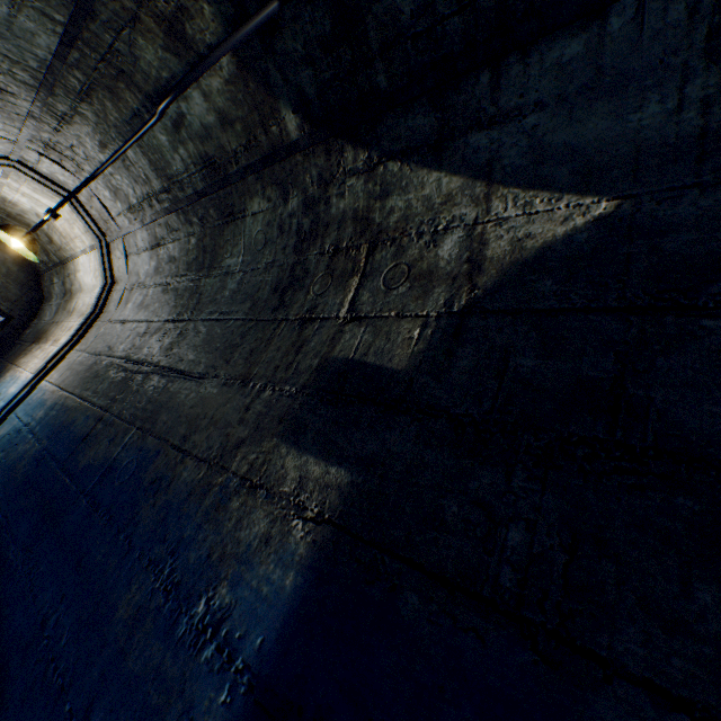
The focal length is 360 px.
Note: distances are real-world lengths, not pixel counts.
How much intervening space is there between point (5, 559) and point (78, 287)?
3.92 m

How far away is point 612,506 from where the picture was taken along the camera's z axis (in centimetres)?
63

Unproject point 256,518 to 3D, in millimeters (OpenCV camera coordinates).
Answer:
(-292, 444, 1012)

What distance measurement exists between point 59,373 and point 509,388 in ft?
12.1

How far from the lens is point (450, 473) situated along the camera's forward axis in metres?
0.81

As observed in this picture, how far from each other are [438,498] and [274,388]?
778 millimetres

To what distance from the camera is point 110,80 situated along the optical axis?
1956 mm

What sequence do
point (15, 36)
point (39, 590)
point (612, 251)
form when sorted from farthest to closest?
1. point (15, 36)
2. point (39, 590)
3. point (612, 251)

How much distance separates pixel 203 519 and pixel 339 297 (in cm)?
91

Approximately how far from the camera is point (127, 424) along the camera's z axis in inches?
70.9

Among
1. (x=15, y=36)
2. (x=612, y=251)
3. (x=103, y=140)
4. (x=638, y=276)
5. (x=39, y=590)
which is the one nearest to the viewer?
(x=638, y=276)

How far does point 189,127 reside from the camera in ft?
6.62

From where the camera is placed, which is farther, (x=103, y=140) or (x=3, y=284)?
(x=3, y=284)

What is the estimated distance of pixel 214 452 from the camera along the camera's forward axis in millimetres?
1298

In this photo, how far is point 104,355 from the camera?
2.74 m

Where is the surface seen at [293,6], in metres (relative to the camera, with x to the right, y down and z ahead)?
(-0.25, -1.31, 1.33)

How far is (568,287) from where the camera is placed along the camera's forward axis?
0.92 m

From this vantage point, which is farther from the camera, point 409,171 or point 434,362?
point 409,171

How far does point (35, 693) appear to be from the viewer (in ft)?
3.38

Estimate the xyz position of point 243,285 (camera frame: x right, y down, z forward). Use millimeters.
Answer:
(-645, -415, 1995)

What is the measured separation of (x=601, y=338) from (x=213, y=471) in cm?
121

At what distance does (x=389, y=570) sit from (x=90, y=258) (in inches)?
186

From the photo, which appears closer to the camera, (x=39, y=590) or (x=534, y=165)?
(x=534, y=165)
